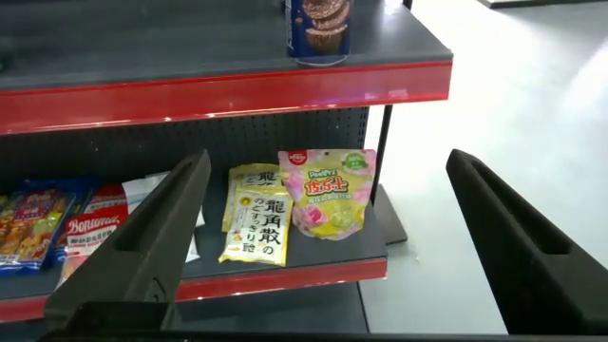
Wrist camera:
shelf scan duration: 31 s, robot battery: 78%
What distance separates the pink-green bag located at (328, 190) from the camera? No need to be exact. Don't use digits. Answer: sixty centimetres
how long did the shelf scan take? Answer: The shelf scan took 31 s.
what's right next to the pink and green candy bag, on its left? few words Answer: yellow bags with black Japanese text
Estimate the real-world distance between the yellow bag located at (258, 223) and the spot at (413, 283). No need to be exact. Don't use digits. Answer: seventy-seven centimetres
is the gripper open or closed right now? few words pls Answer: open
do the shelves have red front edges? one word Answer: Yes
